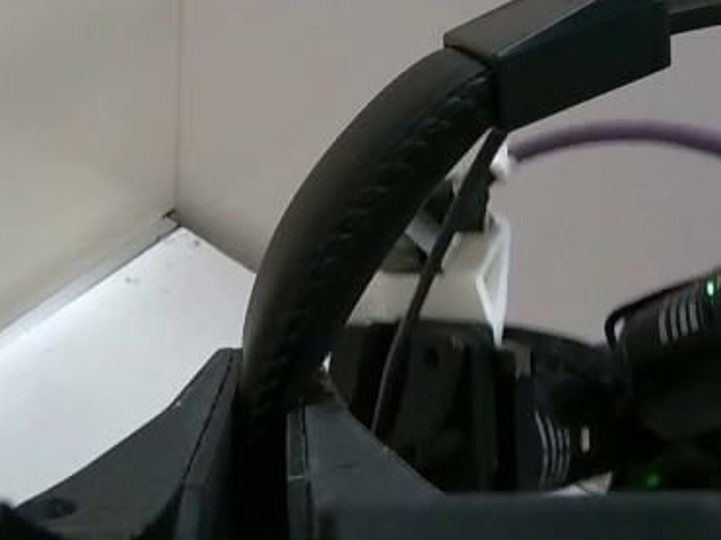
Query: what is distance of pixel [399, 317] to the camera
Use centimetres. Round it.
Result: 29
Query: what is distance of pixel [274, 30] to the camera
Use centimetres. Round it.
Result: 74
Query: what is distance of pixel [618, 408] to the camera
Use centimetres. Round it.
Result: 30
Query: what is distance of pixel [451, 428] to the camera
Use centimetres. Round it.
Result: 25
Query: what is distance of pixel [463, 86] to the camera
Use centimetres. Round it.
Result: 10
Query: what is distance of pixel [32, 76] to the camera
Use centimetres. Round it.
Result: 65
